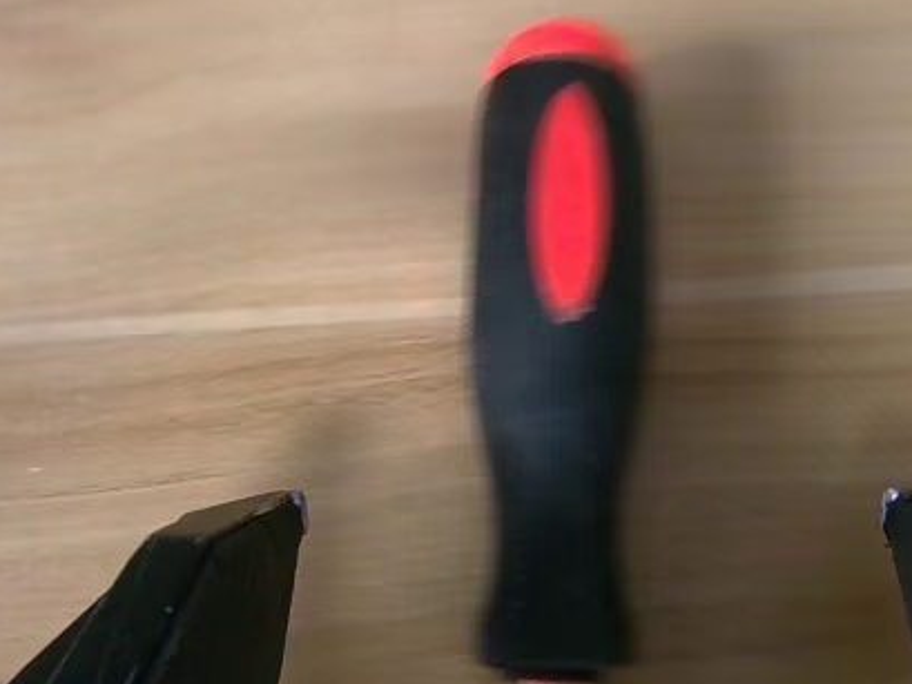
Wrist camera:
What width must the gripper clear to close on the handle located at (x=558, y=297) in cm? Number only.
2.1

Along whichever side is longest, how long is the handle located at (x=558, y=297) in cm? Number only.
8.6

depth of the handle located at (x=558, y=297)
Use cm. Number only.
10.9

